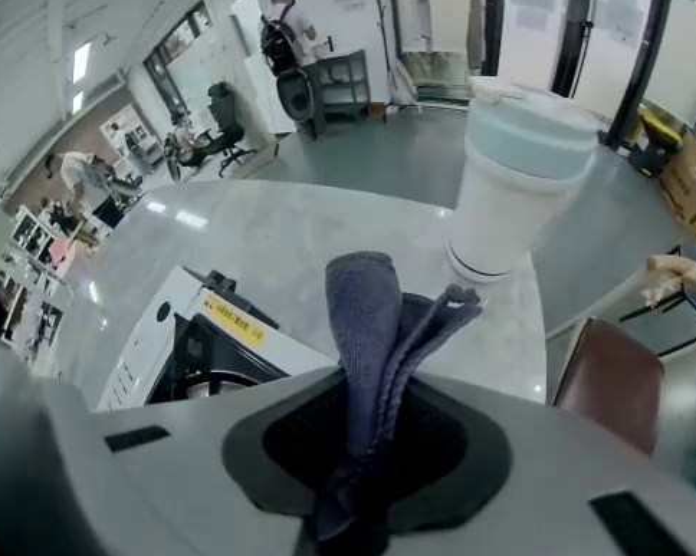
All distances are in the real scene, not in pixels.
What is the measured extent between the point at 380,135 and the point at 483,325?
2153 mm

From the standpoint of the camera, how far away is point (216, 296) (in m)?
0.178

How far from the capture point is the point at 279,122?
2288mm

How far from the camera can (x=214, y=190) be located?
0.455 m

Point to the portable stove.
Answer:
(160, 326)

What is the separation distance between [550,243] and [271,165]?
2438 millimetres

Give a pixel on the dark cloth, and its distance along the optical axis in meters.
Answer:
(368, 332), 0.087 meters

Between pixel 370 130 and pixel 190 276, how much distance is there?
2.304 m

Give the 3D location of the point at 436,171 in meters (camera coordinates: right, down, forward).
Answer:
(0.635, -0.777, 1.406)

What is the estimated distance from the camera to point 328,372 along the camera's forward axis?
0.307ft

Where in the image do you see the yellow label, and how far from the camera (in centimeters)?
(235, 318), 16.3 centimeters

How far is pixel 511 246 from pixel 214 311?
0.822 ft

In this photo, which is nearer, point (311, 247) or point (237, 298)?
point (237, 298)

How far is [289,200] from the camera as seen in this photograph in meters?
0.355

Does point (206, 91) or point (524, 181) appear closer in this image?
point (524, 181)

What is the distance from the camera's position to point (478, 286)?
0.678ft

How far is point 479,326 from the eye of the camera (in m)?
0.188

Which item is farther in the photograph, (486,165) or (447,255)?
(447,255)

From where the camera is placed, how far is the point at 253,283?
0.282 m

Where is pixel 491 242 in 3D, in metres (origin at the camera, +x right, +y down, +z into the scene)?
(0.119, -0.029, 0.158)
